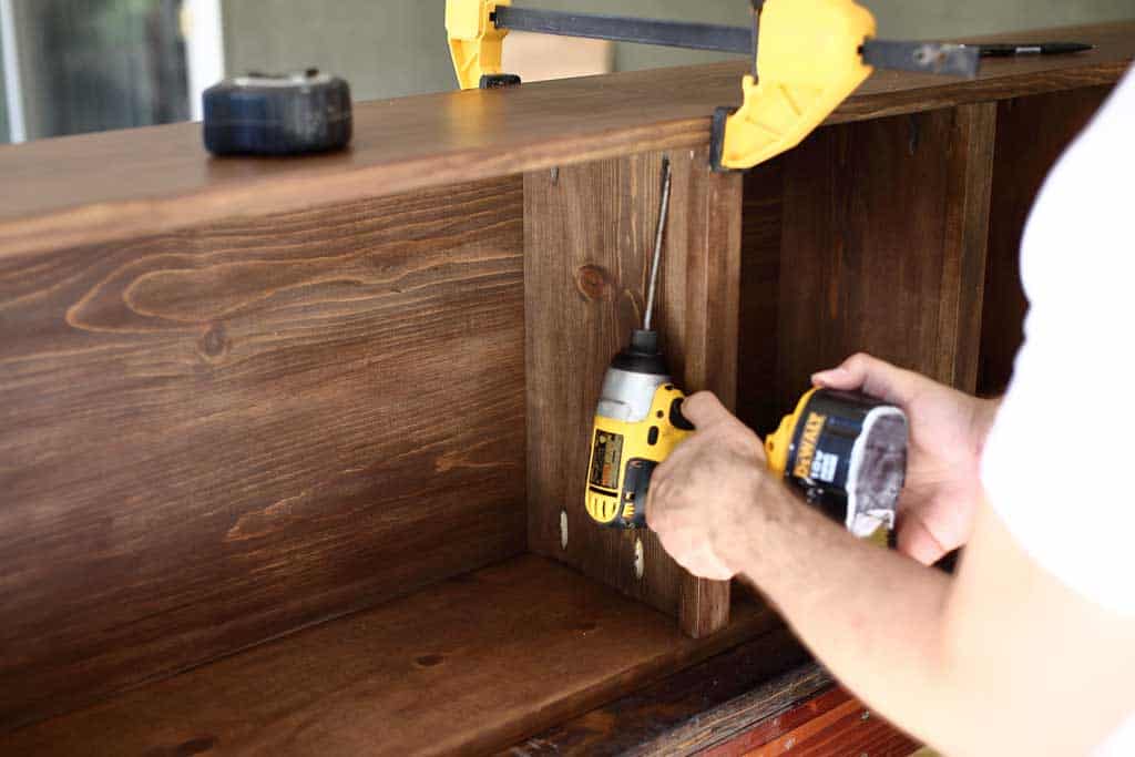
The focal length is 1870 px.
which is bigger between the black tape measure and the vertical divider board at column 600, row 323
the vertical divider board
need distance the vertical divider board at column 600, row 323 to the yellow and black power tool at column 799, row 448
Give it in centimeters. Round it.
22 cm
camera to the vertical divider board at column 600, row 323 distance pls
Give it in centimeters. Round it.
133 cm
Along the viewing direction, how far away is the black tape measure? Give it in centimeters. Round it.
105 cm
